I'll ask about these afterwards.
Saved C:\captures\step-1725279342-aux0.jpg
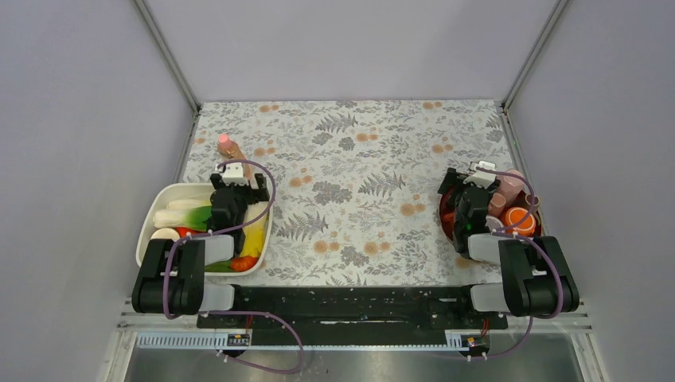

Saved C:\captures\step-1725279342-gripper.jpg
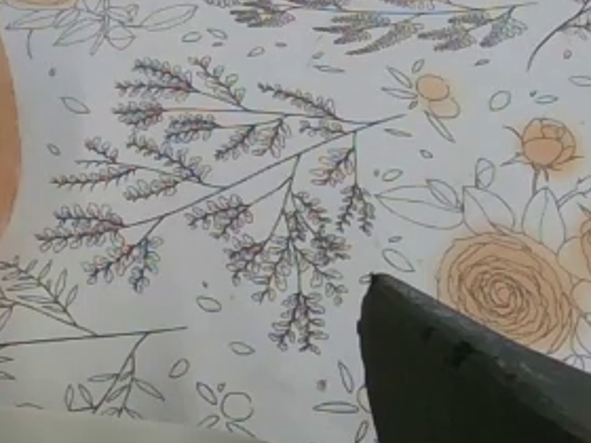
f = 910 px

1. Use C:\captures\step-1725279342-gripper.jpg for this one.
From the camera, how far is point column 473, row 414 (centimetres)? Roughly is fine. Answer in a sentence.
The depth is 11 centimeters.
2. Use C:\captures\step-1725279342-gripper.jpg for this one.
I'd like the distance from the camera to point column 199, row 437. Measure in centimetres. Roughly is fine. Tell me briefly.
15 centimeters.
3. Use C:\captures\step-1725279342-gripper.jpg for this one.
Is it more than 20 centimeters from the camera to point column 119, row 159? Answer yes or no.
Yes.
